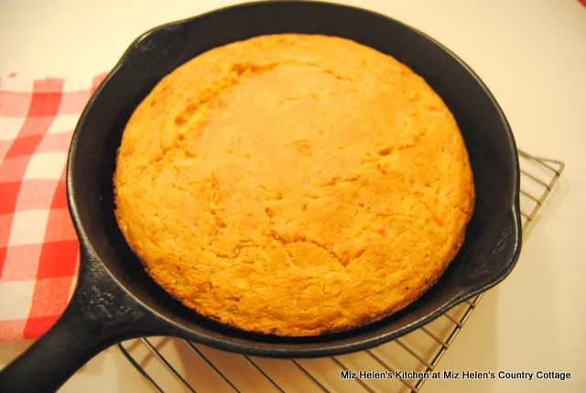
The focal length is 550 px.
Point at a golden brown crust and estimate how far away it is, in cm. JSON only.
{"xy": [293, 185], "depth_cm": 32.1}
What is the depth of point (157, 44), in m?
0.399
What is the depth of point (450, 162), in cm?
35.4
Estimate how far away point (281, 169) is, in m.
0.325
